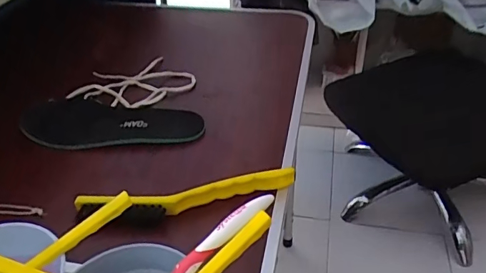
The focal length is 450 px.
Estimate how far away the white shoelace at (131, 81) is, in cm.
64.8
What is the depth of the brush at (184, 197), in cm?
44.6
